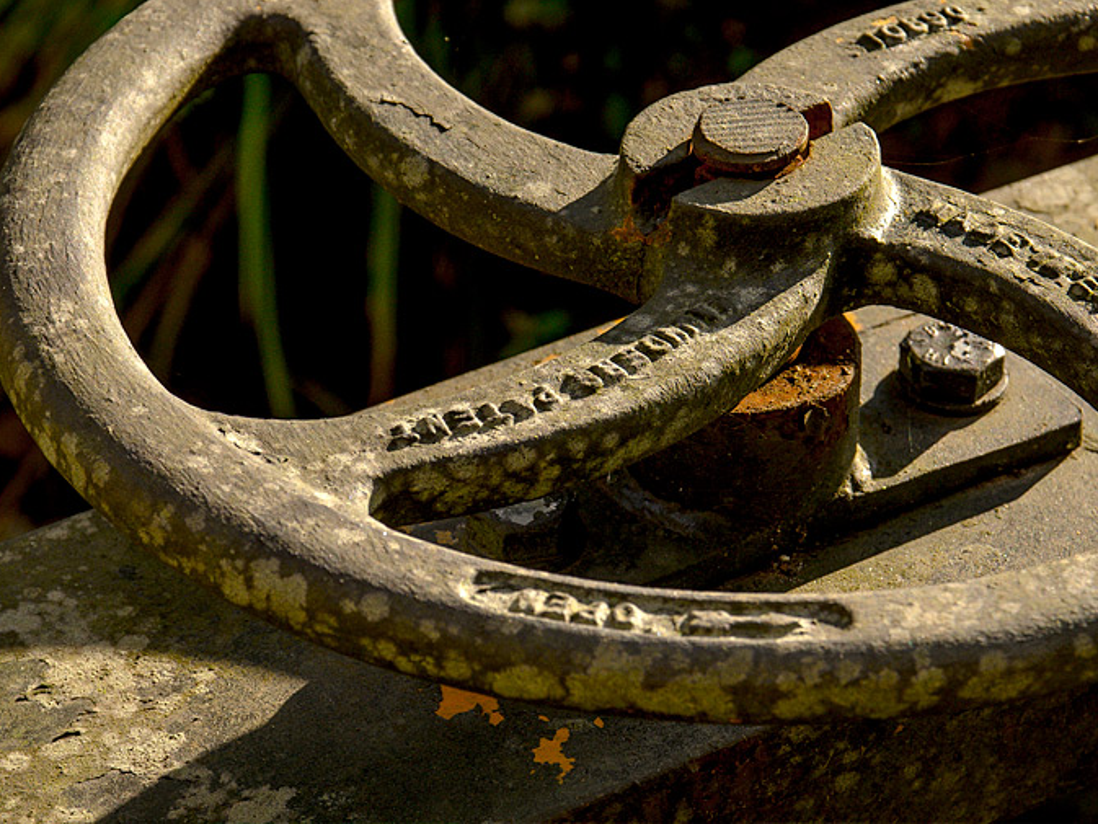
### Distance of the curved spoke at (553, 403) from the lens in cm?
70.1

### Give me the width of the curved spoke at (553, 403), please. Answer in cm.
3.0

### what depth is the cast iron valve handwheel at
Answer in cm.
74.9

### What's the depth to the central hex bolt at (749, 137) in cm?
77.0

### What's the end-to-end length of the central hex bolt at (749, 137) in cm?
3.1

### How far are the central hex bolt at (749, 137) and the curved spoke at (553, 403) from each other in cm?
10.8

